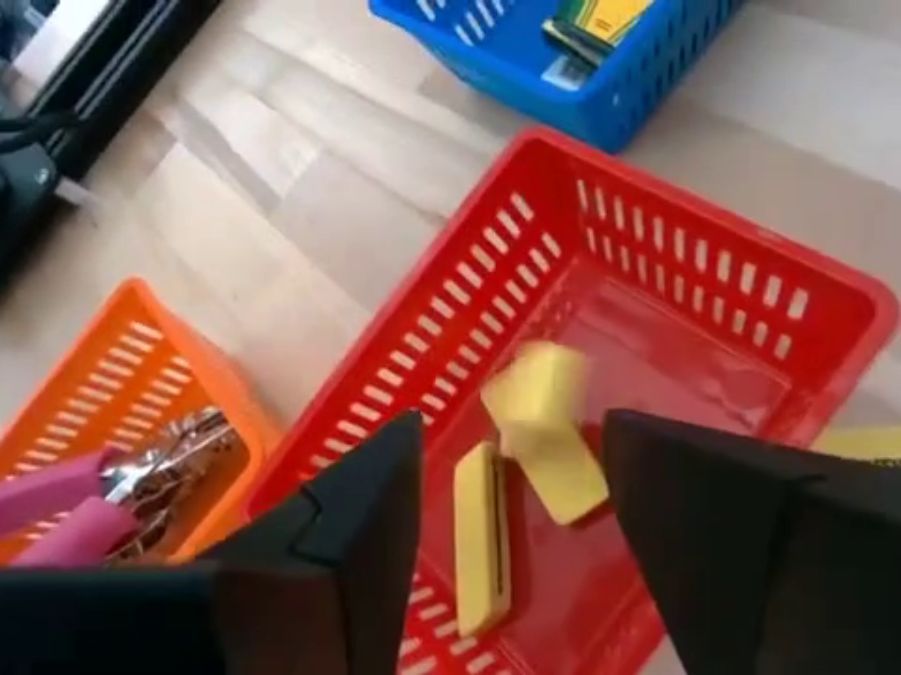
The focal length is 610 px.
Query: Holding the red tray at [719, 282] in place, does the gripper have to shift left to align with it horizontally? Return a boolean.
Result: False
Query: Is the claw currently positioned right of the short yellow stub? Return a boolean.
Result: False
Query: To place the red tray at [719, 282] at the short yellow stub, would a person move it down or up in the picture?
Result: Down.
